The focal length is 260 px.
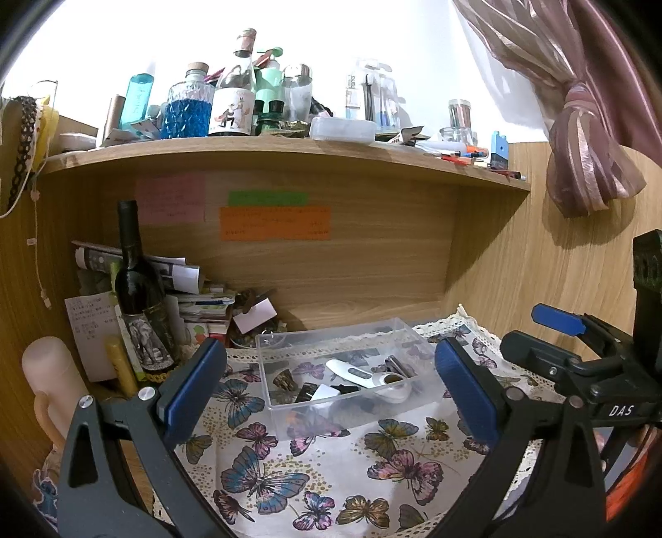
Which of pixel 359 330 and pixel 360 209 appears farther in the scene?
pixel 360 209

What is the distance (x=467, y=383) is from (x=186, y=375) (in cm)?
10.3

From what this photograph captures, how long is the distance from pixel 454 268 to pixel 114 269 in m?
0.683

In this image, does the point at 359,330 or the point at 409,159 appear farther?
the point at 359,330

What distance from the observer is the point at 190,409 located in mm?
69

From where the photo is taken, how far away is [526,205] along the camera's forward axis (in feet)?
1.187

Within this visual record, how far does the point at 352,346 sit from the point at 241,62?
1.655 feet

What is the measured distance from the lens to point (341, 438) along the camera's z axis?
27.0 cm

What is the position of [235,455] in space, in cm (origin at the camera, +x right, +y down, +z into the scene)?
(-11.4, 22.4, 22.4)

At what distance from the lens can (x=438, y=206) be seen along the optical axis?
0.546 meters

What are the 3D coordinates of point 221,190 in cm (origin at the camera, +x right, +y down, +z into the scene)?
(-19.5, -13.7, 41.0)

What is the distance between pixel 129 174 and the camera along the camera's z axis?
33.5 centimetres

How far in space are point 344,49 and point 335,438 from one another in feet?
2.303

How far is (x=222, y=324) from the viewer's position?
0.371 meters

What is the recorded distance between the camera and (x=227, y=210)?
42.4cm

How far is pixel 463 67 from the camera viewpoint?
1.522 ft

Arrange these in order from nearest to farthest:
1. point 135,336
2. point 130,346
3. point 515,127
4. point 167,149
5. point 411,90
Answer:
point 167,149 < point 135,336 < point 130,346 < point 515,127 < point 411,90
